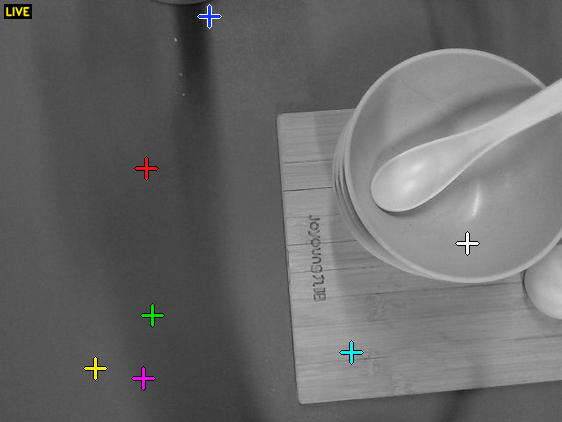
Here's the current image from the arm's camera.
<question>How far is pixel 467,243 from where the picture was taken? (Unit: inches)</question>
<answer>About 10 in.</answer>
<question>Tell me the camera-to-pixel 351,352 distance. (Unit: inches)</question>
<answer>About 13 in.</answer>
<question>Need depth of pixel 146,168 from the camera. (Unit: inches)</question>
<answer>About 14 in.</answer>
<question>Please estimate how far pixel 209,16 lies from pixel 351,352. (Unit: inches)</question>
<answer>About 12 in.</answer>
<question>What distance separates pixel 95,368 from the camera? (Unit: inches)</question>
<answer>About 13 in.</answer>
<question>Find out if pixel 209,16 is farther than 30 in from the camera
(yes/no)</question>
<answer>No.</answer>
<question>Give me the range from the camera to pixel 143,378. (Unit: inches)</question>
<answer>About 13 in.</answer>
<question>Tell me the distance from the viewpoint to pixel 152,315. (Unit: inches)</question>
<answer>About 14 in.</answer>
